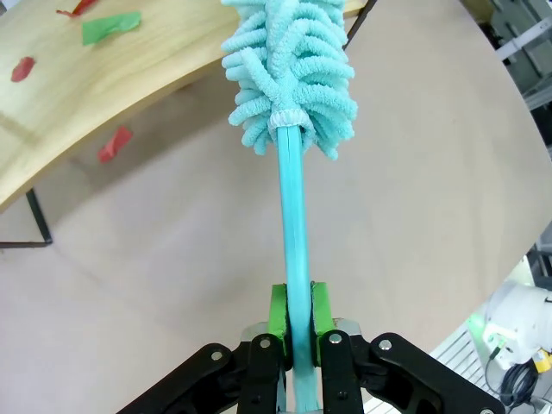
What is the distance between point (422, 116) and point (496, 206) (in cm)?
19.3

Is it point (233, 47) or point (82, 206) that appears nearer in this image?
point (233, 47)

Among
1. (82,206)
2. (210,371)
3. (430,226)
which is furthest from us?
(430,226)

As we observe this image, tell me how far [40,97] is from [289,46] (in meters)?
0.197

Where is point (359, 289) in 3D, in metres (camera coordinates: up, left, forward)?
(-0.094, -0.098, 0.370)

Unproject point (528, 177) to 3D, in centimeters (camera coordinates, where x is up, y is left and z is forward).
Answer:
(6.4, -45.4, 44.2)

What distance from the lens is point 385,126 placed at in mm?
394

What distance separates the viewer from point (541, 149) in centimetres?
45.8

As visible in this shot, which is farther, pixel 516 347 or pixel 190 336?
pixel 516 347

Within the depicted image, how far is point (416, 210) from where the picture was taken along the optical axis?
15.41 inches

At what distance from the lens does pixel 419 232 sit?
1.279ft

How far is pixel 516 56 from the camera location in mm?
1664

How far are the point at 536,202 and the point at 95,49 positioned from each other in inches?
26.52

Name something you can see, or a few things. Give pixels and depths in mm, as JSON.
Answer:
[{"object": "duster", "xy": [293, 69], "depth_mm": 117}]

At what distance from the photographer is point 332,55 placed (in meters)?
0.122

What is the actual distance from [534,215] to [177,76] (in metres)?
0.597

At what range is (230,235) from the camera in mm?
351

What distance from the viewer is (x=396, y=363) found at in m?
0.088
